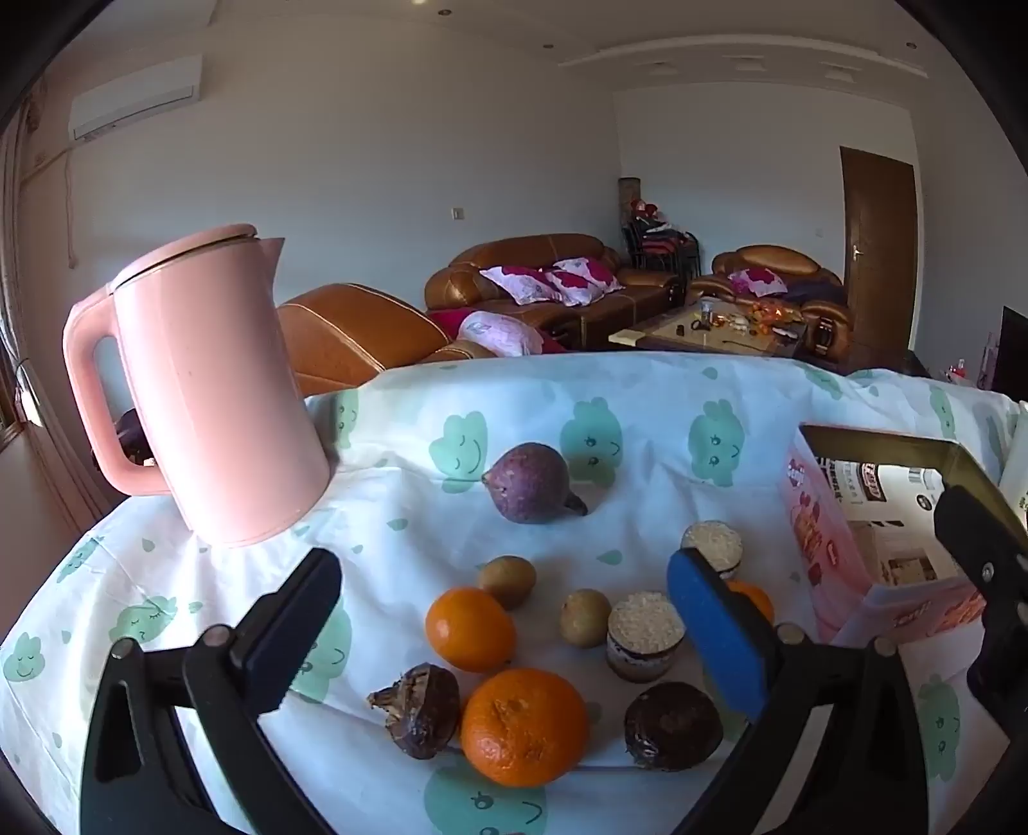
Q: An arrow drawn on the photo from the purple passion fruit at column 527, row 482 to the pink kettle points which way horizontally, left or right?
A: left
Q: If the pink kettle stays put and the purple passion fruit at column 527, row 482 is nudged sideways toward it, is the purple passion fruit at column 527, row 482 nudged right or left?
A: left
